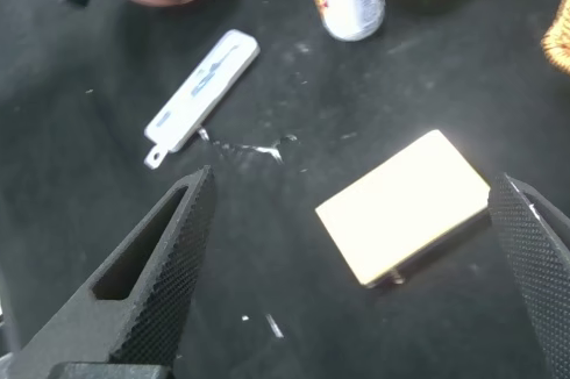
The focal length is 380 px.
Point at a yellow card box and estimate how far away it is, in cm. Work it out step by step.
Pixel: (403, 204)
Edges: (339, 249), (467, 163)
Apparent span = √((467 − 339)² + (249 − 163)²) = 154 px
True span ≈ 9.8 cm
Distance from the camera = focal length × true span / apparent span = 380 × 9.8 / 154 = 24.2 cm
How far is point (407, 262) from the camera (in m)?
0.24
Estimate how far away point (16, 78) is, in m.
0.45
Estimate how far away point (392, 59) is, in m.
0.30
